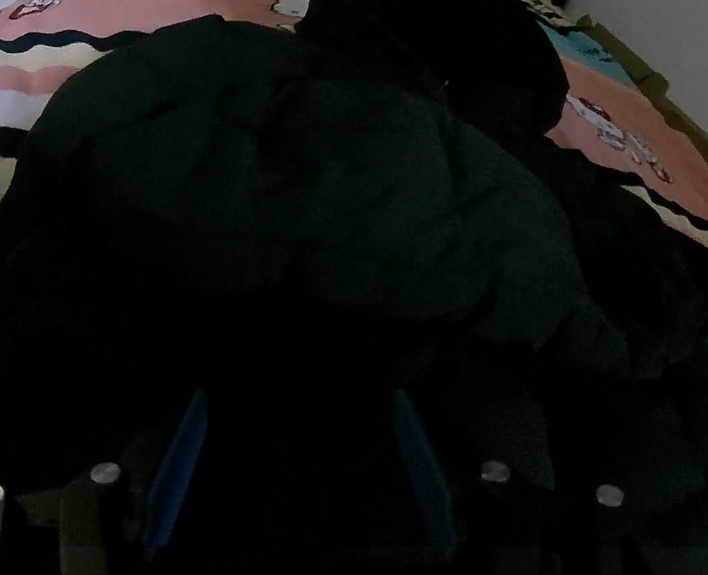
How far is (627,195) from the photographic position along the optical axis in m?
0.340

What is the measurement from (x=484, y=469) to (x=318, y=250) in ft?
0.319

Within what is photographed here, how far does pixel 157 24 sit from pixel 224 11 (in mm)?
105

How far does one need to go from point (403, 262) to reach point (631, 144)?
744mm

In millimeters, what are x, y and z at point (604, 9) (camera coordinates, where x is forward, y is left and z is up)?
(1038, -961, 993)

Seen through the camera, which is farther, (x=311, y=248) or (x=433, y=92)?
(x=433, y=92)

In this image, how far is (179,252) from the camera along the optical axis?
0.141 meters

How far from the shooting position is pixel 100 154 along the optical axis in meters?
0.140

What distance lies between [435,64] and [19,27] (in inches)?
18.54

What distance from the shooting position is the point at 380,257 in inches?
6.10

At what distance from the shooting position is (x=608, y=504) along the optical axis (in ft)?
0.209

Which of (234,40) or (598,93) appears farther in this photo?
(598,93)

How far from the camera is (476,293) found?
163 millimetres

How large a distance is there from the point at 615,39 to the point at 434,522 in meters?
1.576

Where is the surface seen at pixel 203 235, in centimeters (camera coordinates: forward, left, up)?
(14.2, 5.5, 1.9)

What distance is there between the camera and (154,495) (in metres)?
0.068

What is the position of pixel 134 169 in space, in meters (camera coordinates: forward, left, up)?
(0.142, 0.086, 0.047)

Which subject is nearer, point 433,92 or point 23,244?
point 23,244

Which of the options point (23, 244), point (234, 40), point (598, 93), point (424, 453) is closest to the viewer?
point (424, 453)

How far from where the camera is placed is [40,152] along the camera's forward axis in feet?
0.456

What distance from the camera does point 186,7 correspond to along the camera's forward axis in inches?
15.40

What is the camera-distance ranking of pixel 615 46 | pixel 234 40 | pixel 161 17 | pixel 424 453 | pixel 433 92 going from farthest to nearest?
pixel 615 46
pixel 161 17
pixel 433 92
pixel 234 40
pixel 424 453

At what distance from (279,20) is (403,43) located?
22.0 centimetres
